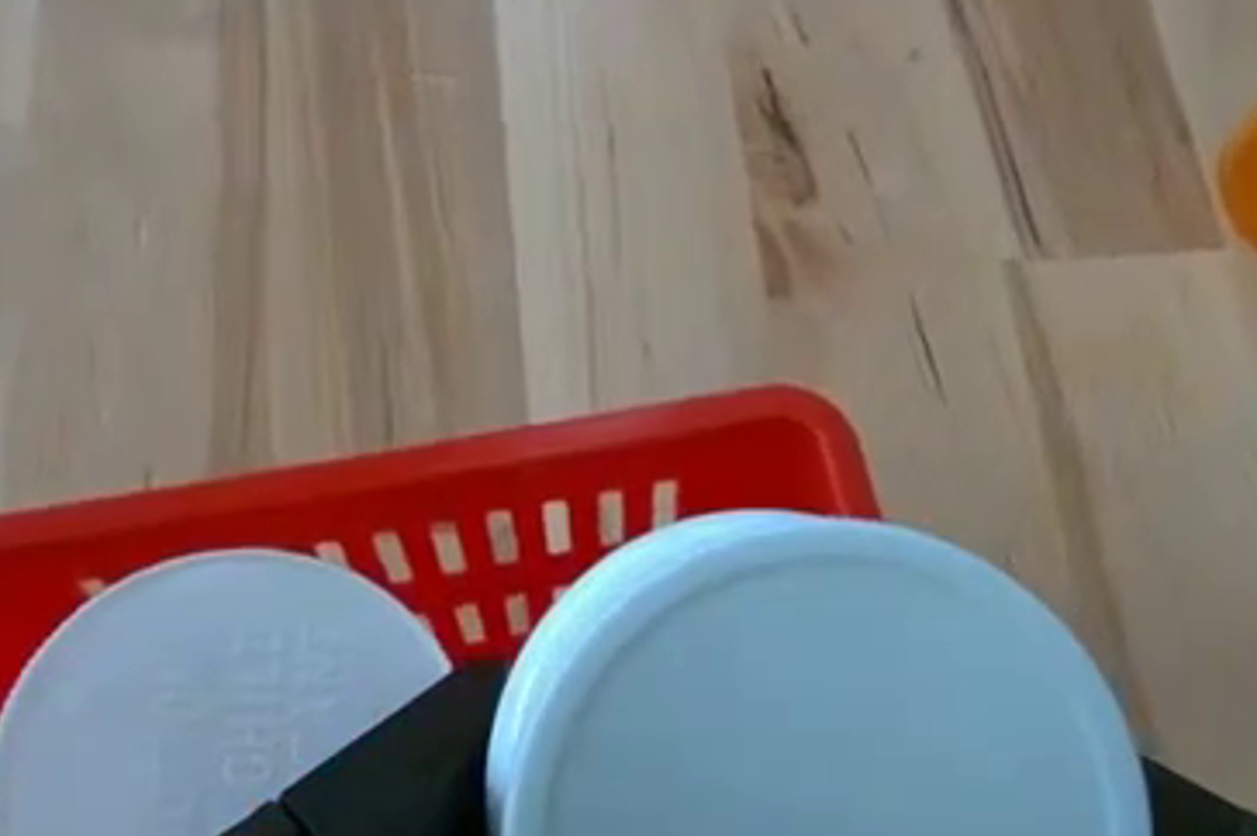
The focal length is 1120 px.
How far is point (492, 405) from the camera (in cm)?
19.3
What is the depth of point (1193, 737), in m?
0.180
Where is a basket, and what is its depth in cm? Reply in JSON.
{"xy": [471, 519], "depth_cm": 13.3}
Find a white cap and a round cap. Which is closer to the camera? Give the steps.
White cap: at (816, 779), depth ≈ 6.4 cm
Round cap: at (240, 658), depth ≈ 11.1 cm
Depths: 6.4 < 11.1
Closer: white cap
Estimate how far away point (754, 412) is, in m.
0.133
